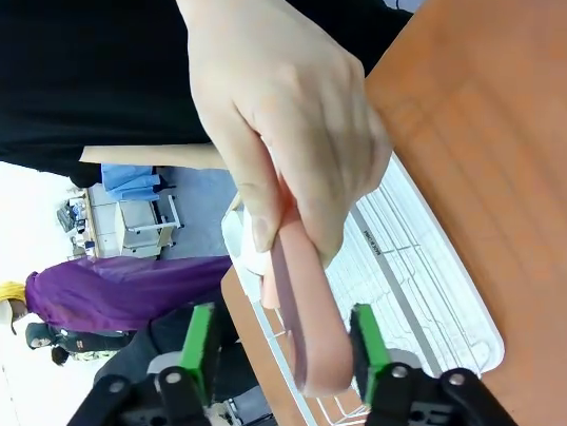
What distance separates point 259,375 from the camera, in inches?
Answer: 39.8
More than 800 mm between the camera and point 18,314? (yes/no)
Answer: Yes.
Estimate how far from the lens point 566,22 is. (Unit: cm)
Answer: 29.1
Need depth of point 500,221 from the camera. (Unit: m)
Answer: 0.408
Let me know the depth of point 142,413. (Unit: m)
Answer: 0.101
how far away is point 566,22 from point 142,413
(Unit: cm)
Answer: 47.7
